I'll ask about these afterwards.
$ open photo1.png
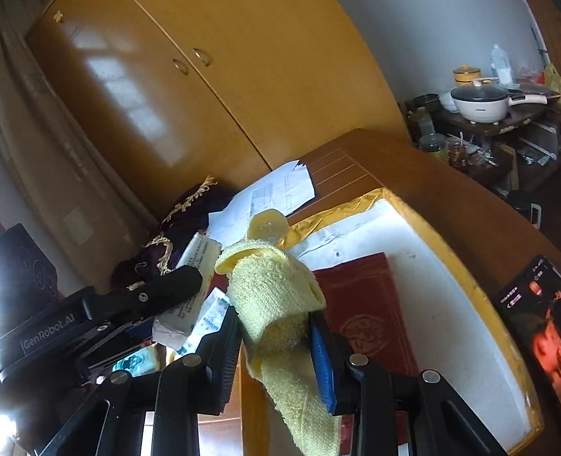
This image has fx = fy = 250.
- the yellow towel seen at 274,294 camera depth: 0.097 m
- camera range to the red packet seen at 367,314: 0.179 m
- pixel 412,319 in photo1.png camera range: 0.177 m
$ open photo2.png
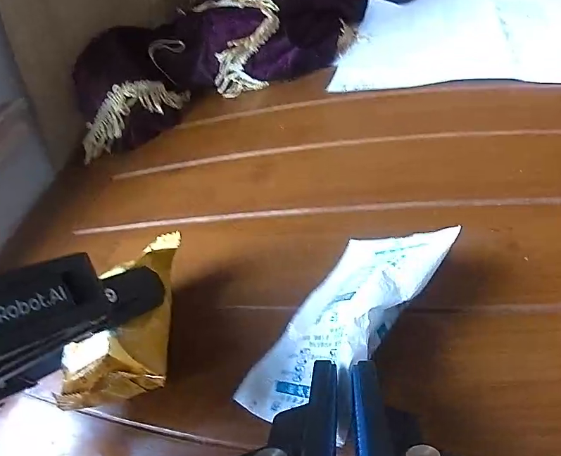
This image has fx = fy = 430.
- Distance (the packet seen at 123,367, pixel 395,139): 0.198 m
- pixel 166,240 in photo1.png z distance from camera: 0.537 m
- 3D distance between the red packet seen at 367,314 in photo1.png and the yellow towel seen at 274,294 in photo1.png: 0.116 m
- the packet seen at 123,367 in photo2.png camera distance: 0.157 m
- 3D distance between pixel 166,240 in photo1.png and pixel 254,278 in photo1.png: 0.502 m
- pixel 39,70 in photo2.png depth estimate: 0.358 m
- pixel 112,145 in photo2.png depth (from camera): 0.389 m
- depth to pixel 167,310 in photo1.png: 0.132 m
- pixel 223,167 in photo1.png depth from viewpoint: 0.694 m
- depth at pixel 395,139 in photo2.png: 0.257 m
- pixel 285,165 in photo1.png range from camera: 0.671 m
